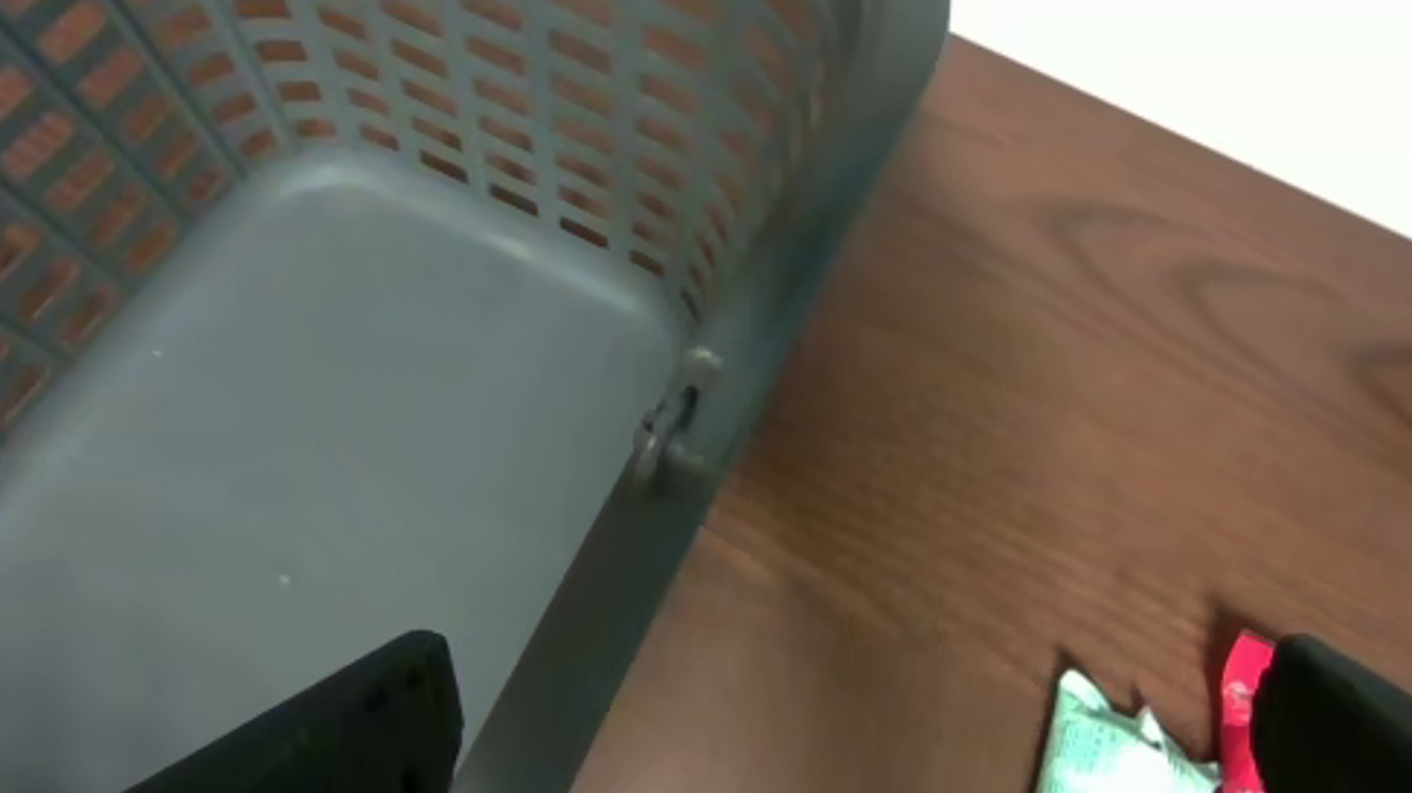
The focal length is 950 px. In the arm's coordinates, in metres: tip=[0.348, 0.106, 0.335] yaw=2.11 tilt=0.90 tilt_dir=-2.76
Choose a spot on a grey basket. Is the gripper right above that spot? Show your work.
Grey basket: pixel (509, 65)
Going straight down, the gripper lands at: (676, 756)
Offset right in the image ≈ -0.091 m
Offset up in the image ≈ 0.240 m
Image right, in the arm's axes = (cos(yaw), sin(yaw)) = (cos(2.11), sin(2.11)) = (-0.513, 0.858)
Image up, in the arm's axes = (-sin(yaw), cos(yaw)) = (-0.858, -0.513)
Move = offset right * image right + offset up * image up = -0.091 * (-0.513, 0.858) + 0.240 * (-0.858, -0.513) = (-0.159, -0.201) m
Target = tip + move = (0.348, 0.106) + (-0.159, -0.201) = (0.189, -0.095) m
Length of the move = sqrt((-0.159)^2 + (-0.201)^2) = 0.256 m
Lined up (within 0.02 m)? 0.256 >= 0.02, so no
